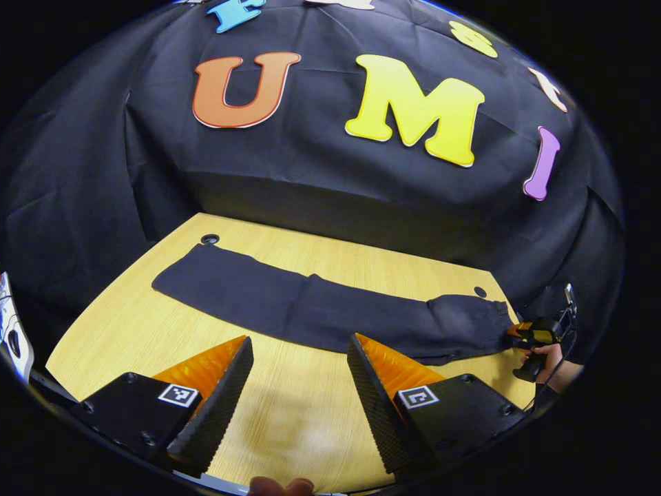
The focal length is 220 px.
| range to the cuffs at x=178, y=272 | 39.3 centimeters |
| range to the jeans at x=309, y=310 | 39.9 centimeters |
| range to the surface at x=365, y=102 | 39.2 centimeters |
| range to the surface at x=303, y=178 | 52.5 centimeters |
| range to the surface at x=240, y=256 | 50.2 centimeters |
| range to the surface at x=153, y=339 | 24.8 centimeters |
